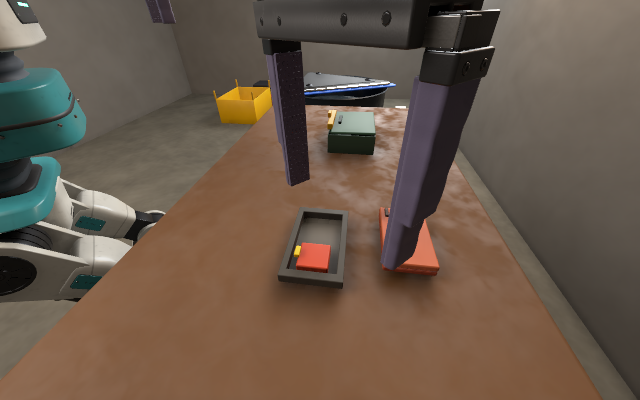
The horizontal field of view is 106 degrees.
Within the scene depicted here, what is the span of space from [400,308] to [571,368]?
0.143 meters

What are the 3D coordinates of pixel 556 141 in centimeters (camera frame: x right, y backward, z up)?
(119.5, -123.0, 29.6)

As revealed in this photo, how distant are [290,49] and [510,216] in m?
1.830

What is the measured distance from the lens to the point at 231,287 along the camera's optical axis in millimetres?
274

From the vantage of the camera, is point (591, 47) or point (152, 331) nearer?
point (152, 331)

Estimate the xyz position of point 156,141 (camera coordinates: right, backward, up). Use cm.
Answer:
(-171.9, -255.9, 61.5)

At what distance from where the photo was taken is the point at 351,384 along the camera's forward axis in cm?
20.1

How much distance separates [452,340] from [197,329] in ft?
0.799

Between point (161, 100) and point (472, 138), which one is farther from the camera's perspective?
point (161, 100)

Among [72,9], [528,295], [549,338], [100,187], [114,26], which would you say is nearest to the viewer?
[549,338]

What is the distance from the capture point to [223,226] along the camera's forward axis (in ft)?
1.159

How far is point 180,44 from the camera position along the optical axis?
3.709 m

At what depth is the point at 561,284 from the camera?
3.736ft

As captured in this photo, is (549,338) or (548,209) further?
(548,209)

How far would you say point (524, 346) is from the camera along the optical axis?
0.222 m

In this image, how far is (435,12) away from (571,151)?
61.03 inches

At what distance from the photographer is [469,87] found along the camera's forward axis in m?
0.100

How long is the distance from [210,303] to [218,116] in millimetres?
3377

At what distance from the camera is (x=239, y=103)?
2.793 meters

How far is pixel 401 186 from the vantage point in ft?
0.421

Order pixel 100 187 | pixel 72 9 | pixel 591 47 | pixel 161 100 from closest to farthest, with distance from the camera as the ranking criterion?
pixel 591 47
pixel 100 187
pixel 72 9
pixel 161 100

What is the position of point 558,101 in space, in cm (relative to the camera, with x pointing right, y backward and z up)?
(121.2, -123.7, 50.0)

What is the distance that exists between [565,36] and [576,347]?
1444 mm
